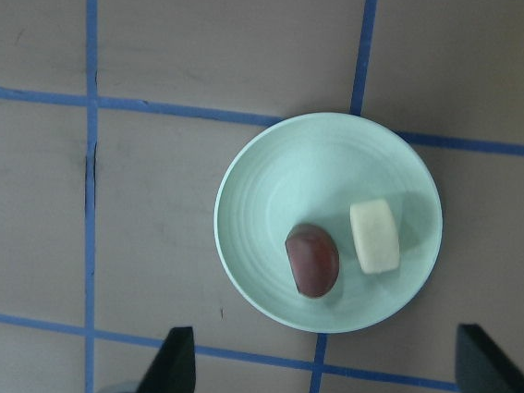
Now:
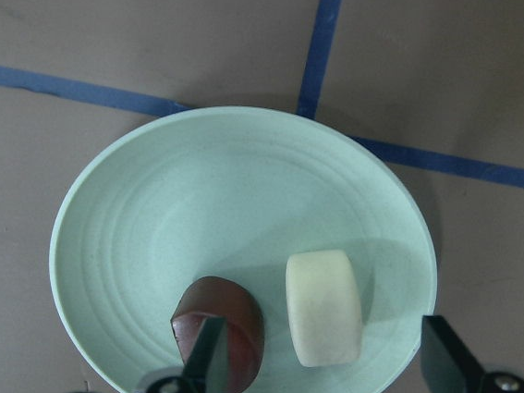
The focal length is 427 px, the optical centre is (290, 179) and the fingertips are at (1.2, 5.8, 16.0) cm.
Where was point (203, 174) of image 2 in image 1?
[297, 159]
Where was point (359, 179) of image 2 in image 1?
[389, 154]
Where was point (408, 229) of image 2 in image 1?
[421, 184]
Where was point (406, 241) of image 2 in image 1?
[421, 191]
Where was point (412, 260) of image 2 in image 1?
[426, 203]
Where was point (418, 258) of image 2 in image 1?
[429, 201]
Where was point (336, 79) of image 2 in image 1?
[370, 97]
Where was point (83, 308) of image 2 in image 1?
[229, 247]
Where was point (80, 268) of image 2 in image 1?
[228, 222]
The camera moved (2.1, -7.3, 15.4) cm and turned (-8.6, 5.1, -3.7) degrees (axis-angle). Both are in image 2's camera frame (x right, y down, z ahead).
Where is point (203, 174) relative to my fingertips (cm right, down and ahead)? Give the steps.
Match in image 1: (297, 159)
Lens distortion: small
Corrected for the turn = (297, 159) rotated by (8.6, -5.1, 3.7) degrees = (262, 93)
Parallax in y = 93 - 174 = -81 px
Pixels from centre = 93 - 179 = -86 px
Depth = (focal length * move down - pixels from centre * move ahead) / parallax = (427 * (-7.3) - (-86) * 15.4) / (-81) = (-3117.1 - (-1324.4)) / (-81) = -1792.7 / (-81) = 22.1 cm
Right of the camera = (x - centre x) * depth / focal length = (203 - 290) * 22.1 / 427 = -4.5 cm
Down from the camera = (y - centre y) * depth / focal length = (174 - 179) * 22.1 / 427 = -0.3 cm
From the fingertips = (right, down, depth) - fingertips = (-4.5, -0.3, 22.1) - (1.2, 5.8, 16.0) = (-5.7, -6.1, 6.1) cm
Between the fingers? no
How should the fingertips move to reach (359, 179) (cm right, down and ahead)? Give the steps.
Match in image 1: (389, 154)
Lens distortion: small
Corrected for the turn = (389, 154) rotated by (8.6, -5.1, 3.7) degrees = (355, 95)
Parallax in y = 95 - 179 = -84 px
Pixels from centre = 95 - 179 = -84 px
Depth = (focal length * move down - pixels from centre * move ahead) / parallax = (427 * (-7.3) - (-84) * 15.4) / (-84) = (-3117.1 - (-1293.6)) / (-84) = -1823.5 / (-84) = 21.7 cm
Right of the camera = (x - centre x) * depth / focal length = (359 - 290) * 21.7 / 427 = 3.5 cm
Down from the camera = (y - centre y) * depth / focal length = (179 - 179) * 21.7 / 427 = 0.0 cm
From the fingertips = (right, down, depth) - fingertips = (3.5, 0.0, 21.7) - (1.2, 5.8, 16.0) = (2.3, -5.8, 5.7) cm
Between the fingers? no
